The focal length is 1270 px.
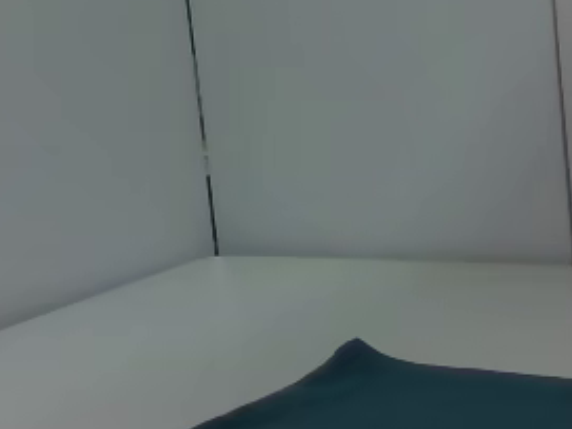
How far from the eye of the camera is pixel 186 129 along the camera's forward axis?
130.1 cm

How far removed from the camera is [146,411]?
32.56 inches

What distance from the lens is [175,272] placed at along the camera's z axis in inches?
49.62

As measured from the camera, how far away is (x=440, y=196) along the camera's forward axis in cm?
115.9

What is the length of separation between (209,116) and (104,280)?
0.693 ft

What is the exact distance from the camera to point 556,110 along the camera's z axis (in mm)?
1075

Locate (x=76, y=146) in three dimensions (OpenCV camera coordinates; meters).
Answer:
(-0.196, -0.064, 1.185)

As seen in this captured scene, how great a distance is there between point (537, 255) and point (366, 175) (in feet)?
0.59

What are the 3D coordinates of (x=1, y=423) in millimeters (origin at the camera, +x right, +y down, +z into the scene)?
(-187, 137, 839)

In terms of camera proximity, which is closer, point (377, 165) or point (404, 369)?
point (404, 369)

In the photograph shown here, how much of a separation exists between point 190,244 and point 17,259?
8.85 inches

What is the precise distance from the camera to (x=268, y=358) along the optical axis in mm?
913

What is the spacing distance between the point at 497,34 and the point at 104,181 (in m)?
0.39

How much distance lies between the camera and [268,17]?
1236 millimetres

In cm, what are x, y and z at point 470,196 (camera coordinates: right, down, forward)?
(16.2, -1.6, 113.9)

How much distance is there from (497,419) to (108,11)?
644mm

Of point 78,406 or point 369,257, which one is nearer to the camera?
point 78,406

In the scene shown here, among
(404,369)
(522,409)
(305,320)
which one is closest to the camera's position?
(522,409)

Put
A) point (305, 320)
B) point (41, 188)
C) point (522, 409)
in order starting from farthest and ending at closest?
point (41, 188) > point (305, 320) > point (522, 409)

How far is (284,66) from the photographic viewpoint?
1.24 m

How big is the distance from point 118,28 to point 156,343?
0.37m

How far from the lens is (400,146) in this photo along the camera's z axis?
1.17 m

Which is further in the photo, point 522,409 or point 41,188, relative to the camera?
point 41,188
